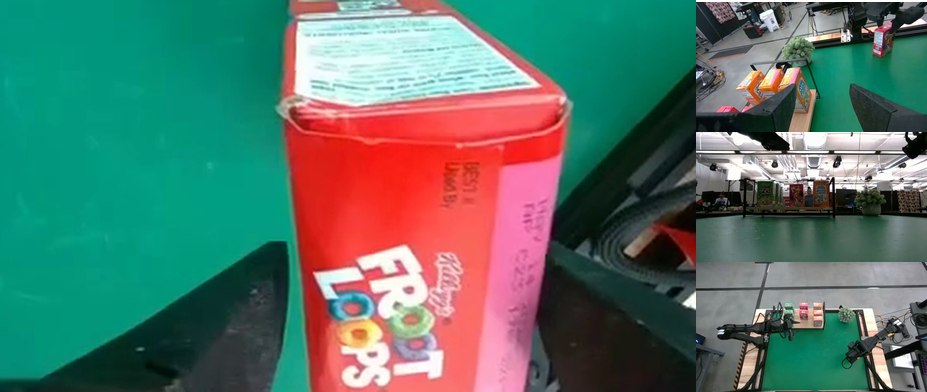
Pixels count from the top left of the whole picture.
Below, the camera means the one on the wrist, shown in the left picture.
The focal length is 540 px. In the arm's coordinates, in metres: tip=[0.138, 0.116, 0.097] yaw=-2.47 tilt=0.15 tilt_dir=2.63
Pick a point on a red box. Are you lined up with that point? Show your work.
Red box: pixel (416, 207)
Going straight down, the gripper lands at: (424, 270)
Error right in the image: about -0.004 m
Error up in the image: about 0.027 m
Image right, in the arm's axes = (cos(yaw), sin(yaw)) = (cos(-2.47), sin(-2.47)) = (-0.783, -0.622)
Image up, in the arm's axes = (-sin(yaw), cos(yaw)) = (0.622, -0.783)
Move = error right * image right + error up * image up = -0.004 * (-0.783, -0.622) + 0.027 * (0.622, -0.783) = (0.020, -0.019) m
Goal = tip + move = (0.138, 0.116) + (0.020, -0.019) = (0.158, 0.097) m
Distance to move = sqrt(0.020^2 + (-0.019)^2) = 0.028 m
Lined up (within 0.02 m)? 0.028 >= 0.02, so no
